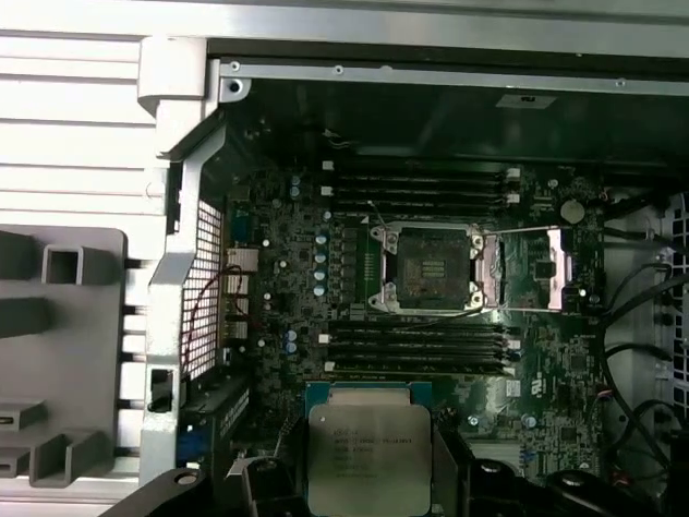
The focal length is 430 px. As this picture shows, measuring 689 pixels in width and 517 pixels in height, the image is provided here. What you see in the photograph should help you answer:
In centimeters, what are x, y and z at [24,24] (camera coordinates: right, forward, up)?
(-28.3, 38.1, 20.7)

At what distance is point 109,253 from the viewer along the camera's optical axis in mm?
363

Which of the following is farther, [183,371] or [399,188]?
[399,188]

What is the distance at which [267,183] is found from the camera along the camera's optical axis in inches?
14.03

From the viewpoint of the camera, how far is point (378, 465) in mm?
148

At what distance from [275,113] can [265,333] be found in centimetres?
17.0

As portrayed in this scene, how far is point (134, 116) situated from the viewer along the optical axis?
14.85 inches

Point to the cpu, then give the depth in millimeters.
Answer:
(371, 456), 148 millimeters

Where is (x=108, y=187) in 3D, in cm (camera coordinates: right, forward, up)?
(-20.5, 37.3, 6.2)

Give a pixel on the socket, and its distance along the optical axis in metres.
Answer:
(430,268), 0.351 metres

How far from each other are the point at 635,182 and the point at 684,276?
12.4 cm

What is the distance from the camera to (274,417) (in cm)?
34.2

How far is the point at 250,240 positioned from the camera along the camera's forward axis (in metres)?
0.351

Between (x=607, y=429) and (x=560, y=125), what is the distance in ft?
0.832

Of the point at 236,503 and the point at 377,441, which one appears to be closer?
the point at 236,503

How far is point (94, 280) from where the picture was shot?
0.339m

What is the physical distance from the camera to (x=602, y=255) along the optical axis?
357 millimetres

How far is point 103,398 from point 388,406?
1.006 ft

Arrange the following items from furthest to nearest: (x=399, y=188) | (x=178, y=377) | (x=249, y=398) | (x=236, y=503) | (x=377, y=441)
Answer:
(x=399, y=188) → (x=249, y=398) → (x=178, y=377) → (x=377, y=441) → (x=236, y=503)
